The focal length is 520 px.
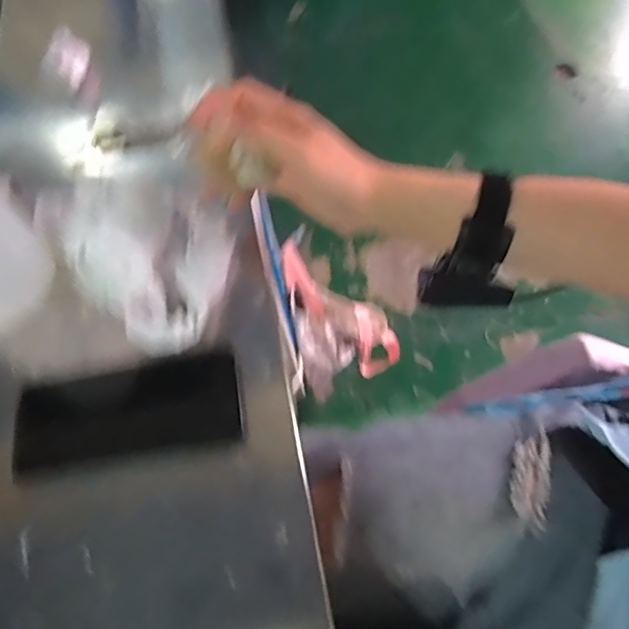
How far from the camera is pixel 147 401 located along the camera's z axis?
1.172 ft

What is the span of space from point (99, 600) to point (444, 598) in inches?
9.71

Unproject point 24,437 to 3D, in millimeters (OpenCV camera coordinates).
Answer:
(-191, 82, 349)

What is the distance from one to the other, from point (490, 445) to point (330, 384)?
0.722 meters

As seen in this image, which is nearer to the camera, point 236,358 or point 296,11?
point 236,358

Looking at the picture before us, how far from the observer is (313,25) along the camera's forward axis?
1.726 m

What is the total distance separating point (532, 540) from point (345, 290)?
0.879 meters

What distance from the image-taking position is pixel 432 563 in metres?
0.383

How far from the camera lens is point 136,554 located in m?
0.319

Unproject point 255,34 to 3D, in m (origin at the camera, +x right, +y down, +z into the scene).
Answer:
(-0.189, -0.906, 1.710)

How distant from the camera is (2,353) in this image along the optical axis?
1.289ft

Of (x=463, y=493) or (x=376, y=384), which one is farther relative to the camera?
(x=376, y=384)

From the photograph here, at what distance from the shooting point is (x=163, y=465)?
0.338 meters

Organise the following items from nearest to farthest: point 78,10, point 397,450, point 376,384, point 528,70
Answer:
point 397,450 < point 78,10 < point 376,384 < point 528,70

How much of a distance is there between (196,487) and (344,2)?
177.3 centimetres

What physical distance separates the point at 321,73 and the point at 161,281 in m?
1.617

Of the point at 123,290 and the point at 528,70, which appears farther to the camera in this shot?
the point at 528,70

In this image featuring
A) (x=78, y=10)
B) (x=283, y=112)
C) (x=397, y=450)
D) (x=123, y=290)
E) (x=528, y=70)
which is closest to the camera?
(x=283, y=112)

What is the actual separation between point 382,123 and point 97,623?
70.57 inches

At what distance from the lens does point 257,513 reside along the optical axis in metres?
0.333

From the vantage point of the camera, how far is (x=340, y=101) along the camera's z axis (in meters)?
1.836

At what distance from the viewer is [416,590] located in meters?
0.394

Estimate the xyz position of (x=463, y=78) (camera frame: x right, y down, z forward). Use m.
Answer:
(0.467, -0.734, 1.620)
